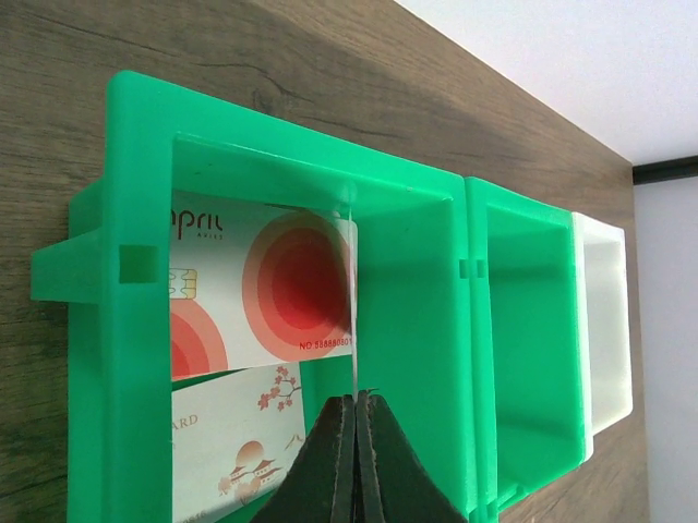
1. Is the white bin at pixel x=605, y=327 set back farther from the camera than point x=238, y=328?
Yes.
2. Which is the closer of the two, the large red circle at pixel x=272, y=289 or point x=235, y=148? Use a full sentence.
Depth-wise, of the large red circle at pixel x=272, y=289 and point x=235, y=148, the nearer is point x=235, y=148.
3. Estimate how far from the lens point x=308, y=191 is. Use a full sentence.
The camera sees point x=308, y=191 at a depth of 0.136 metres.
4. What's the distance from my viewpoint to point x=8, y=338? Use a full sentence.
The camera is separated from point x=8, y=338 by 0.123 metres.
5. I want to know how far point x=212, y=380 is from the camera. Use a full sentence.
Relative to the camera, point x=212, y=380 sits at a depth of 0.162 metres.
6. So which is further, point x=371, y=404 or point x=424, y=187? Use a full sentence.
Of point x=371, y=404 and point x=424, y=187, the one farther from the camera is point x=424, y=187.
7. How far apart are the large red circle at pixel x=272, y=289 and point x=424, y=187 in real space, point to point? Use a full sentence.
The real-world distance between the large red circle at pixel x=272, y=289 and point x=424, y=187 is approximately 0.062 metres.
